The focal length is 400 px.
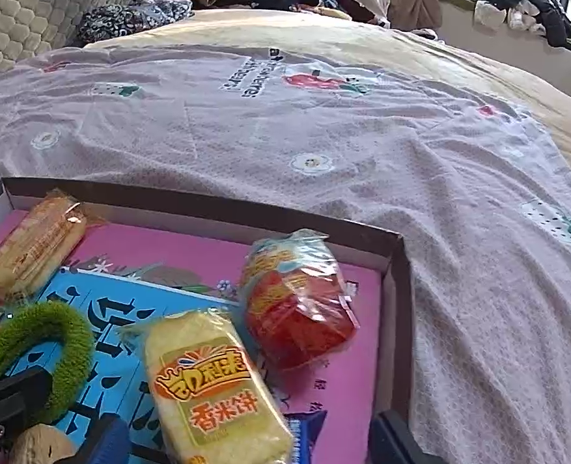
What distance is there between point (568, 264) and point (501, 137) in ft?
0.81

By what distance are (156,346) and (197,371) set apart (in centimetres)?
2.0

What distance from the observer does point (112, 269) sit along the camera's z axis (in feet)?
0.76

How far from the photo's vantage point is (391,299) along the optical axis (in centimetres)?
21.6

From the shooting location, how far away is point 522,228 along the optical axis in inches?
12.04

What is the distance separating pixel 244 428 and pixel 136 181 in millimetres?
232

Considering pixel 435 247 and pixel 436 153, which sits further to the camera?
pixel 436 153

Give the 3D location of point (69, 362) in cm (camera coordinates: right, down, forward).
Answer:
(-10.1, 5.8, 16.0)

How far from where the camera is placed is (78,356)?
6.43 inches

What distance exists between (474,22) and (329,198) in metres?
2.50

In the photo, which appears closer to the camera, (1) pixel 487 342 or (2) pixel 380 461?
(2) pixel 380 461

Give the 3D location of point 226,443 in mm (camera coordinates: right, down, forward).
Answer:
(-18, 64, 109)

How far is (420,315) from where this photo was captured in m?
0.22

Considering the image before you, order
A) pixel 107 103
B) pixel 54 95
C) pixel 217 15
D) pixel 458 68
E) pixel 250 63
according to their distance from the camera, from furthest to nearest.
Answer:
pixel 217 15
pixel 458 68
pixel 250 63
pixel 54 95
pixel 107 103

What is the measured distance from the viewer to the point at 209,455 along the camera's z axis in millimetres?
105

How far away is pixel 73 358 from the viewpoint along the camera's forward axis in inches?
6.37

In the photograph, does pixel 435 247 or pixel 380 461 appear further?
pixel 435 247

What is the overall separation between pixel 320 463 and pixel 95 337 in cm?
13.3

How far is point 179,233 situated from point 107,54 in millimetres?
550

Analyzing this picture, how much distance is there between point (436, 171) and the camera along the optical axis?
1.122 feet

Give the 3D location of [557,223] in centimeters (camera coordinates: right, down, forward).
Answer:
(26.5, -2.2, 32.7)

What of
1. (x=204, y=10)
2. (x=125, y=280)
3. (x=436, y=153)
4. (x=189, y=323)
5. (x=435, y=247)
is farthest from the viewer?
(x=204, y=10)

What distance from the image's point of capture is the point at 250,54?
63.2 cm
